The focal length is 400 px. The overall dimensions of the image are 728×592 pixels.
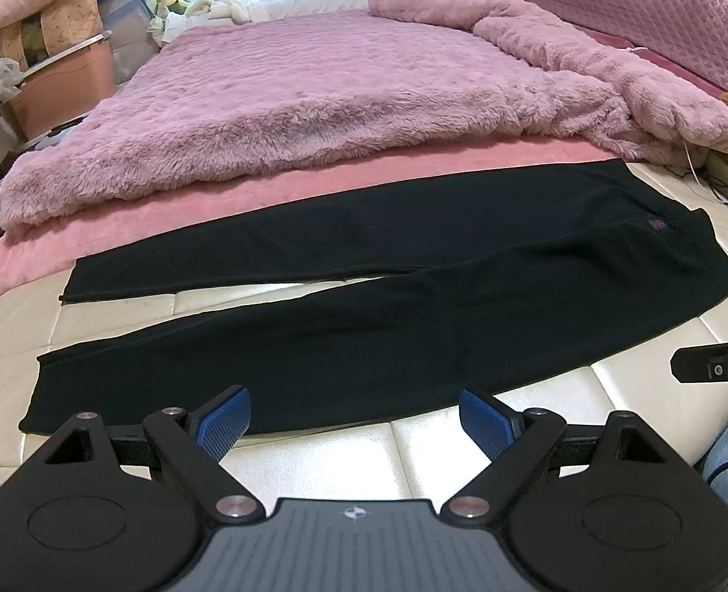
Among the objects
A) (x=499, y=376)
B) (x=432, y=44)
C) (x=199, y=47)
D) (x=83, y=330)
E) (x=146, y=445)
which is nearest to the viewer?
(x=146, y=445)

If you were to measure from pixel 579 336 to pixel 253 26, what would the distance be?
1.988 meters

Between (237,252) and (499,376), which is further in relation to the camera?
(237,252)

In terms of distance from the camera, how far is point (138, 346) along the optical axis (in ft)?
1.227

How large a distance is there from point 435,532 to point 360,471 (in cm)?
25.4

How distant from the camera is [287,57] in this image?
3.217 feet

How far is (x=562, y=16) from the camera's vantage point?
4.893 feet

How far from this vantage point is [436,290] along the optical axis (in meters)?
0.392

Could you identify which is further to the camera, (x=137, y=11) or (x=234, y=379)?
(x=137, y=11)

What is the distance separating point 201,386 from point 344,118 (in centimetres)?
43.4

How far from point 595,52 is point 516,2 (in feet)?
2.174

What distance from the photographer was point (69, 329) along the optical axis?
0.405m

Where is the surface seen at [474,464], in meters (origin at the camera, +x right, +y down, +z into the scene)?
(0.087, 0.133, 0.286)

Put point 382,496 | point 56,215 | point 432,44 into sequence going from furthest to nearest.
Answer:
point 432,44
point 56,215
point 382,496

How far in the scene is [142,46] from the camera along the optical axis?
159.3 centimetres

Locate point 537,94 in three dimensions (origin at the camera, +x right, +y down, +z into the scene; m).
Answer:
(0.317, -0.368, 0.610)

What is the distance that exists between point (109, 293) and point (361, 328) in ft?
1.101

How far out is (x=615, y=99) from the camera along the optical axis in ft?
1.935

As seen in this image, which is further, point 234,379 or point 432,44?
point 432,44

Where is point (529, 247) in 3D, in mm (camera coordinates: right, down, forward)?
(183, -54, 412)

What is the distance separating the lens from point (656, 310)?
365 mm

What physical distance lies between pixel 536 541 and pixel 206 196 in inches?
23.54

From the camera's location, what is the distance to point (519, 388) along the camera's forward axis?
32.7cm
